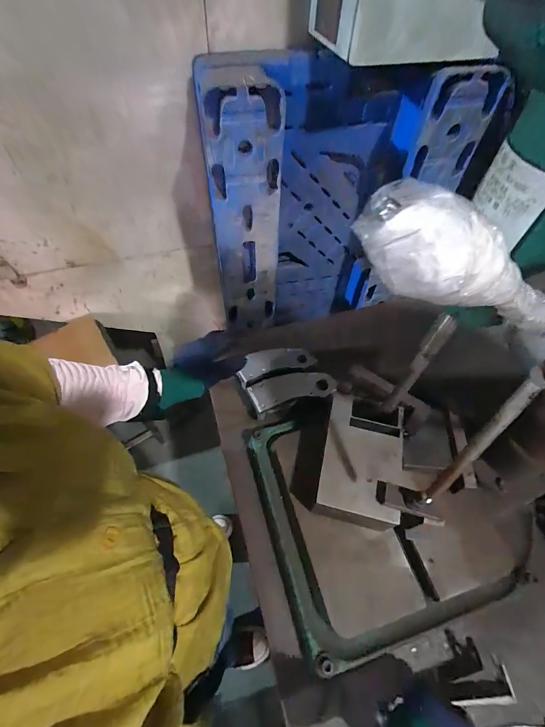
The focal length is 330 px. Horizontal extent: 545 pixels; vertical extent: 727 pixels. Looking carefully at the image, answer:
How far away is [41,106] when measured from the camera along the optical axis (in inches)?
25.02

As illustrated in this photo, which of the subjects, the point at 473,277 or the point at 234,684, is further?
the point at 234,684

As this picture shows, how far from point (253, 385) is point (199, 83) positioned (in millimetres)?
541

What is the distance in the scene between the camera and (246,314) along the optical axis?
3.279ft

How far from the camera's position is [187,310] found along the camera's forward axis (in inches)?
43.62

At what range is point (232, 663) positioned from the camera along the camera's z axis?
1.024 meters

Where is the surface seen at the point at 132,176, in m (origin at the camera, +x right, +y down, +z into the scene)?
(-0.321, -0.428, 0.767)

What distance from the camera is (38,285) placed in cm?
89.1

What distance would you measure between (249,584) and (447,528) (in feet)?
2.792

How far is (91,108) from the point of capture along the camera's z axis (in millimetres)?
649

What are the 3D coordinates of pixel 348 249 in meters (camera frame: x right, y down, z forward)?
(0.238, -0.355, 1.042)

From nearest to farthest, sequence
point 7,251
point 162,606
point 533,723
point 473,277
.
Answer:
1. point 473,277
2. point 162,606
3. point 533,723
4. point 7,251

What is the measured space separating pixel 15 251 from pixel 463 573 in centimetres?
112.3

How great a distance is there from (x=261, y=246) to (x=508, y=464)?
64.8 centimetres

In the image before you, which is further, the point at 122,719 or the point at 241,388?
the point at 241,388

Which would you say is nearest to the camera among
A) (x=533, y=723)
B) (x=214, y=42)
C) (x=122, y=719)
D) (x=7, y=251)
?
(x=122, y=719)

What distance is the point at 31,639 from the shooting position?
17.4 centimetres

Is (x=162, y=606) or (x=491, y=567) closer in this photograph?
(x=162, y=606)

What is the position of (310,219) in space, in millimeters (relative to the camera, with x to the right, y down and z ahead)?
(103, -389, 904)

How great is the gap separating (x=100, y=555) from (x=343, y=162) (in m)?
0.873

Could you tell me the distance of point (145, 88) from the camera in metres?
0.647

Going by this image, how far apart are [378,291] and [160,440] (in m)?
0.984

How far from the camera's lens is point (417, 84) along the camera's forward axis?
24.46 inches
